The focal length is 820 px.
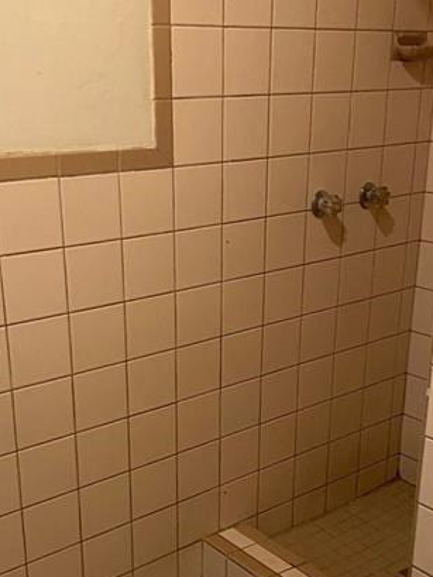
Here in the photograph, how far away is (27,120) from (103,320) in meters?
0.45

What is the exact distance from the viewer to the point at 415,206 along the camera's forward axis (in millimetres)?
2463

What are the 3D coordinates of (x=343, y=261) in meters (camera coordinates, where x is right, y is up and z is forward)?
(0.35, 0.07, 2.29)

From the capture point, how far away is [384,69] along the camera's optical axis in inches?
88.4

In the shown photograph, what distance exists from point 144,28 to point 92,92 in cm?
18

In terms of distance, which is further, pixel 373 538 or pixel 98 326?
pixel 373 538

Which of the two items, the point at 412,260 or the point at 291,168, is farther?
the point at 412,260

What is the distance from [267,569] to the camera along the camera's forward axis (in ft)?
6.62

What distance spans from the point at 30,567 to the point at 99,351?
0.52 meters

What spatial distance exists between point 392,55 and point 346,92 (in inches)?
7.7

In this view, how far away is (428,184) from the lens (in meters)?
2.47

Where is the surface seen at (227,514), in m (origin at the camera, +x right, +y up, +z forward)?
(0.03, -0.62, 2.20)

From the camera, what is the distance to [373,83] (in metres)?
2.23

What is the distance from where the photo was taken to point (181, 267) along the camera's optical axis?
1.94m

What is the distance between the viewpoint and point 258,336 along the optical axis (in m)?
2.13

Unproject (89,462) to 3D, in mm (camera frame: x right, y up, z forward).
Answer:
(-296, -404, 1874)

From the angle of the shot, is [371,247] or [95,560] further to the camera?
[371,247]

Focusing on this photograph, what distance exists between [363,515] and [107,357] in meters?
1.08

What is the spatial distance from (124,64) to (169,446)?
897mm

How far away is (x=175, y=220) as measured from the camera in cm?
190

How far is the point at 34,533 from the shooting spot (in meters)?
1.81
